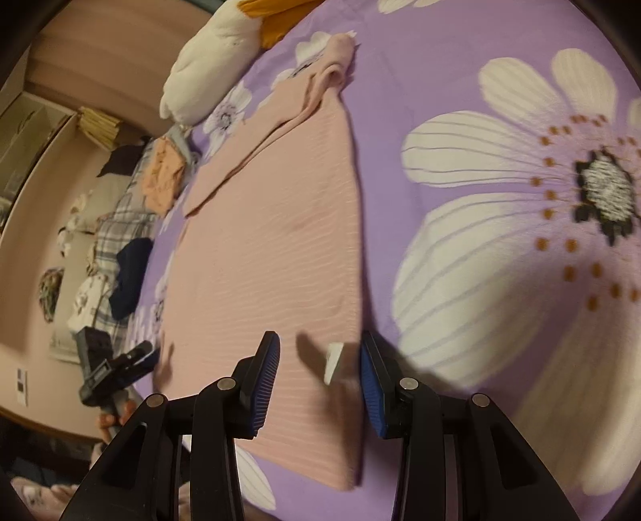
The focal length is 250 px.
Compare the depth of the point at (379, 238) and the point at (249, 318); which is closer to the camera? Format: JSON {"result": "point at (379, 238)"}
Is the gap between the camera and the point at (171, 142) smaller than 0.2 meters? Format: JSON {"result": false}
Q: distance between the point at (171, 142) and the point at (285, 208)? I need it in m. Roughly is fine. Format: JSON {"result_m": 0.69}
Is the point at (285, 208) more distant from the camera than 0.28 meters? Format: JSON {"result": false}
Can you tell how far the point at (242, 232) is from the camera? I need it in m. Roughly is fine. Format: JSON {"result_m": 0.22}
